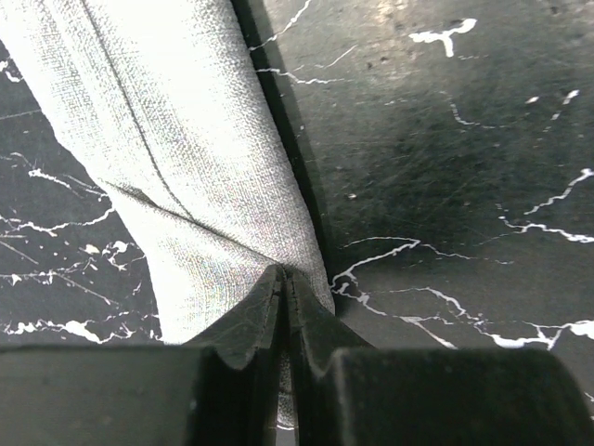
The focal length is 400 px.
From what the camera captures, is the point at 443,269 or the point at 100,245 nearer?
the point at 443,269

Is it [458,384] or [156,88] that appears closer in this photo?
[458,384]

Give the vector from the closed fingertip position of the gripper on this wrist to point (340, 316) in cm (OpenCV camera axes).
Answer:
(2.2, 1.8, 1.1)

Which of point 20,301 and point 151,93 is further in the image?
point 20,301

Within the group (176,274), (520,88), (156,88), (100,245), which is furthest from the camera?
(100,245)

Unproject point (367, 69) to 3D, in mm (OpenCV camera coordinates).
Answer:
(21, -45, 119)

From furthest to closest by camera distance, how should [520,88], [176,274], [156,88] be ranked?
[176,274]
[156,88]
[520,88]

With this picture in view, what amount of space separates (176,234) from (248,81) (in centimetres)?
6.4

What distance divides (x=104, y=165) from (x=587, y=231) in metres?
0.164

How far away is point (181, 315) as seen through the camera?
16.4cm

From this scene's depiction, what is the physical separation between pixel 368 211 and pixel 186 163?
0.215ft

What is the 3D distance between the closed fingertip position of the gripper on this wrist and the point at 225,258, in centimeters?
2.3

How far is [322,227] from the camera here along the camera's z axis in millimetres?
147

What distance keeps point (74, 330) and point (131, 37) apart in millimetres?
188

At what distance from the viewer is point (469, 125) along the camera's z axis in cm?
11.5

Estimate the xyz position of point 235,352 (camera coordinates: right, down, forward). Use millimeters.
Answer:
(-12, 24, 74)

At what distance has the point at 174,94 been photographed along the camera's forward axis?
5.24 inches

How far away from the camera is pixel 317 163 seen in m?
0.137

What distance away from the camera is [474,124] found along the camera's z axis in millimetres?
114

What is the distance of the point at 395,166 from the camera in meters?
0.128

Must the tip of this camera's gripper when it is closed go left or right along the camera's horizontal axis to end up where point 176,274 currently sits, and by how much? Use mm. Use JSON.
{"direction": "left", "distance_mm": 43}

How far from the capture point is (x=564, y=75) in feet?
0.335

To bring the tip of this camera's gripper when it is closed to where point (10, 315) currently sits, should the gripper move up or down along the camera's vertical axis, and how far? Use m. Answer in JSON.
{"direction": "down", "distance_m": 0.044}

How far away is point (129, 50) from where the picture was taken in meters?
0.132

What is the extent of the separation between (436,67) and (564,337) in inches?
3.75

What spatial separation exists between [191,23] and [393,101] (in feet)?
0.217

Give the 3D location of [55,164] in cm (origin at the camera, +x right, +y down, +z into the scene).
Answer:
(-11.5, -2.7, 18.7)
